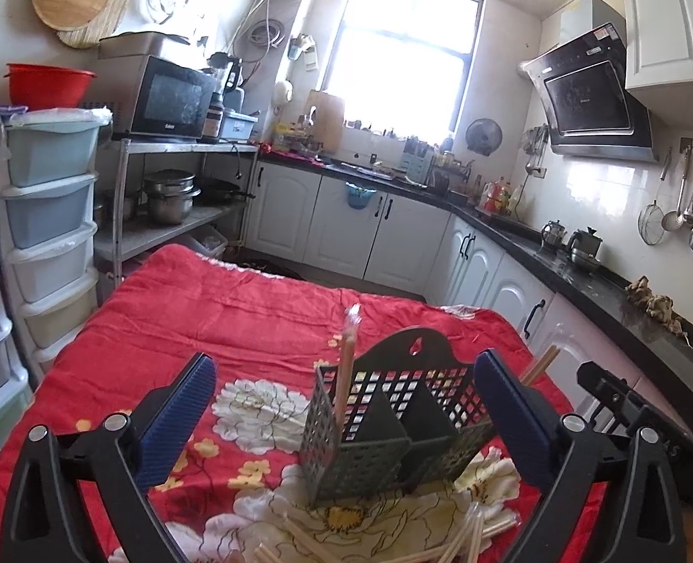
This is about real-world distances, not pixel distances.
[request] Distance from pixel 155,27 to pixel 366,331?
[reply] 147.6 cm
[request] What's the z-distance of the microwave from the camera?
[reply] 82.2 cm
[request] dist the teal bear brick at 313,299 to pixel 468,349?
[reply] not found
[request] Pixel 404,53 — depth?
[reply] 205.8 cm
